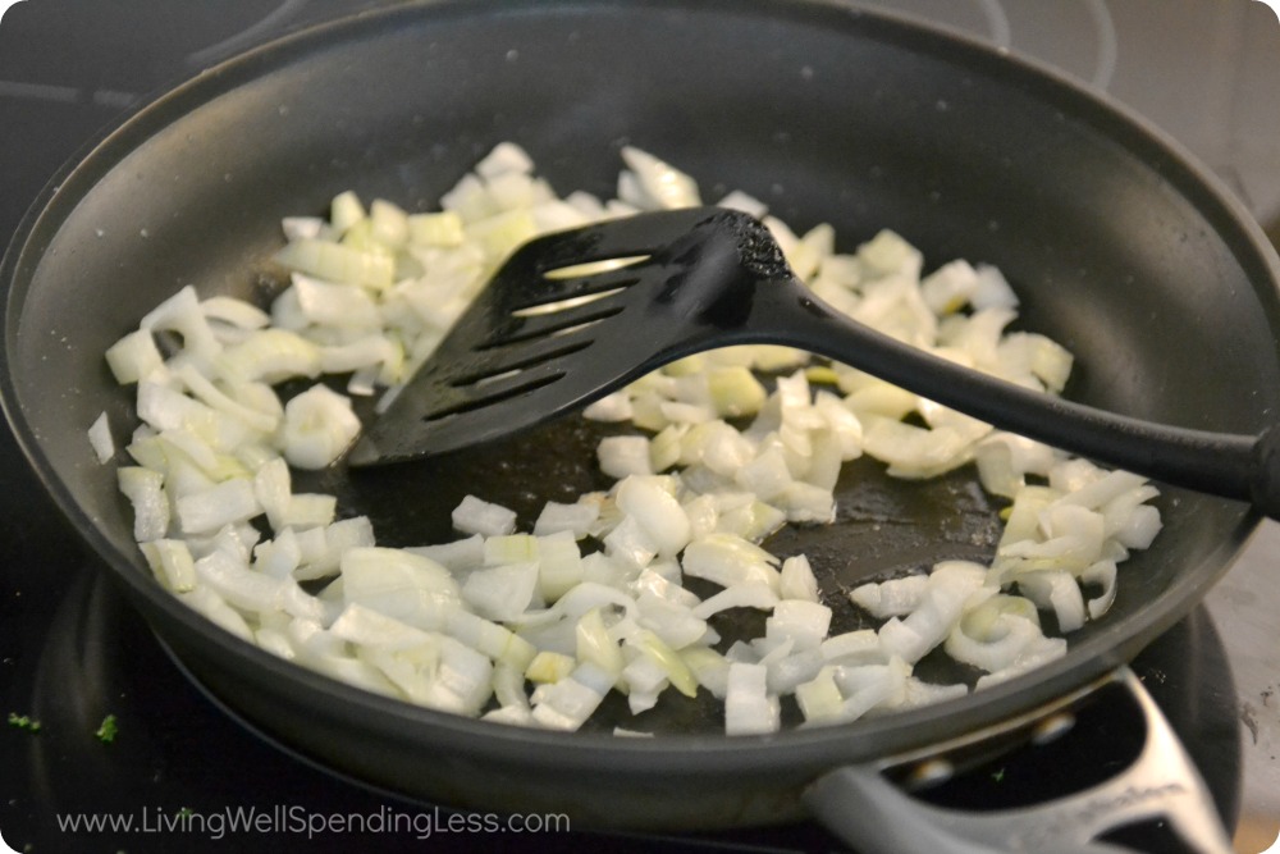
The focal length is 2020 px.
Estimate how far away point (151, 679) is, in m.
0.374
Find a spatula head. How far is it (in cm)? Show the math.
Pixel: (575, 327)
Edge pixels: (348, 457), (763, 227)
Size in pixels = √((763 − 348)² + (457 − 227)²) = 474 px
Physical size ≈ 9.6 cm
Depth = focal length × physical size / size in pixels = 2020 × 9.6 / 474 = 40.9 cm
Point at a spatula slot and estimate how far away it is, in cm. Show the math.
Pixel: (551, 324)
Edge pixels: (476, 347), (625, 305)
Size in pixels = √((625 − 476)² + (347 − 305)²) = 155 px
Physical size ≈ 3.1 cm
Depth = focal length × physical size / size in pixels = 2020 × 3.1 / 155 = 40.4 cm
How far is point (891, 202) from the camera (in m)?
0.476
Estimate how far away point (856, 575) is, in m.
0.402
